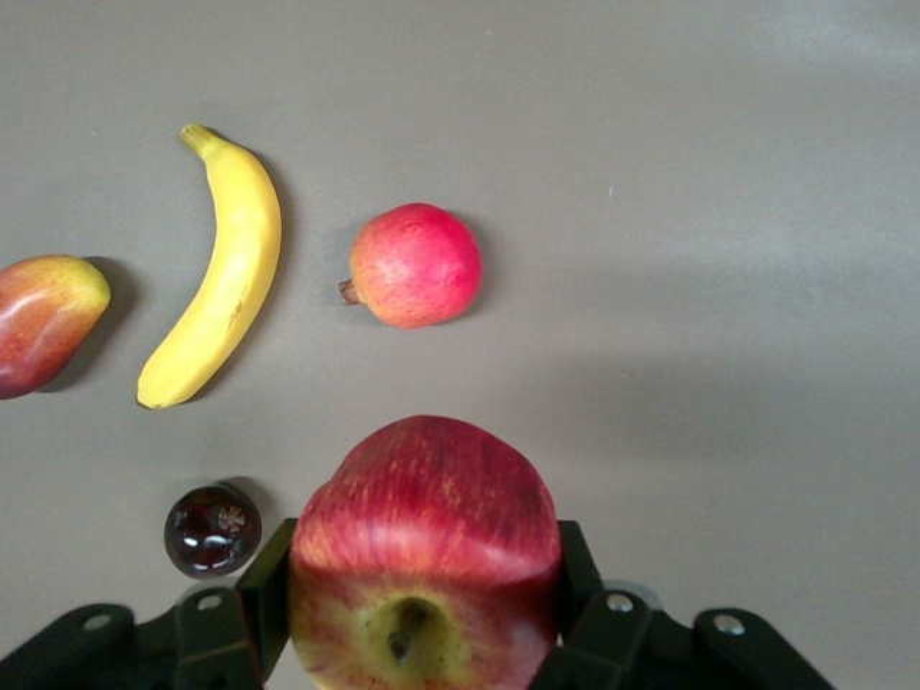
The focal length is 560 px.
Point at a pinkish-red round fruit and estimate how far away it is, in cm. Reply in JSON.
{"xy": [417, 262], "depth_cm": 30.7}
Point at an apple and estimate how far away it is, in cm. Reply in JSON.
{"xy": [426, 549], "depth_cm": 11.5}
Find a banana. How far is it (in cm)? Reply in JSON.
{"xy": [224, 305], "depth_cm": 34.9}
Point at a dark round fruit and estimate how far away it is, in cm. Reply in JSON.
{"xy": [212, 532], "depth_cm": 35.8}
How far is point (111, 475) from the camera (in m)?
0.407
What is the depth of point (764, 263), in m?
0.371
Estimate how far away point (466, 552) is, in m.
0.115
